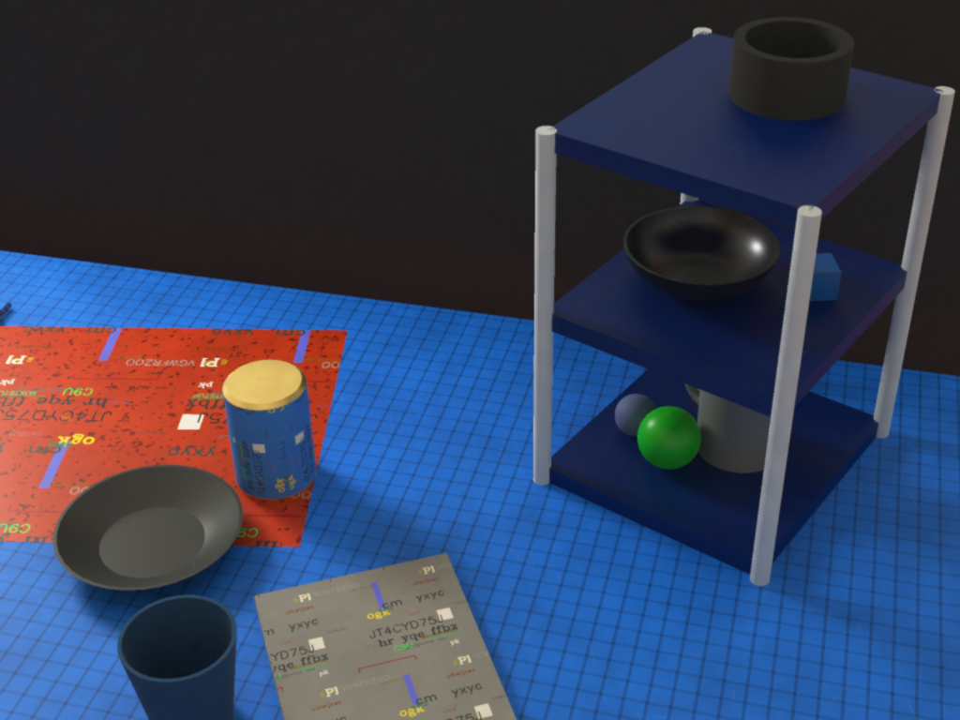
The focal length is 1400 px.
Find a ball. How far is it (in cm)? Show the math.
Position in the image: (668, 437)
Opposite edges: (637, 437), (700, 437)
Apparent span = 700 − 637 = 63 px
Physical span ≈ 5.6 cm
Depth = focal length × physical span ÷ apparent span = 1400 × 5.6 ÷ 63 = 124.4 cm
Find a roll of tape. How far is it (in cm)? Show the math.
Position in the image: (787, 77)
Opposite edges: (732, 63), (848, 74)
Apparent span = √((848 − 732)² + (74 − 63)²) = 117 px
Physical span ≈ 9.0 cm
Depth = focal length × physical span ÷ apparent span = 1400 × 9.0 ÷ 117 = 107.7 cm
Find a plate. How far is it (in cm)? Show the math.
Position in the image: (147, 527)
Opposite edges: (54, 550), (241, 504)
Apparent span = √((241 − 54)² + (550 − 504)²) = 193 px
Physical span ≈ 16.1 cm
Depth = focal length × physical span ÷ apparent span = 1400 × 16.1 ÷ 193 = 116.8 cm
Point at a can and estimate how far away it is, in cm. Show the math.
Position in the image: (270, 429)
Opposite edges: (261, 360), (280, 498)
Apparent span = √((280 − 261)² + (498 − 360)²) = 139 px
Physical span ≈ 12.6 cm
Depth = focal length × physical span ÷ apparent span = 1400 × 12.6 ÷ 139 = 126.9 cm
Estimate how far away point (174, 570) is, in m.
1.191
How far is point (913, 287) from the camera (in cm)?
123.3
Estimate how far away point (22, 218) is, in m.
1.744
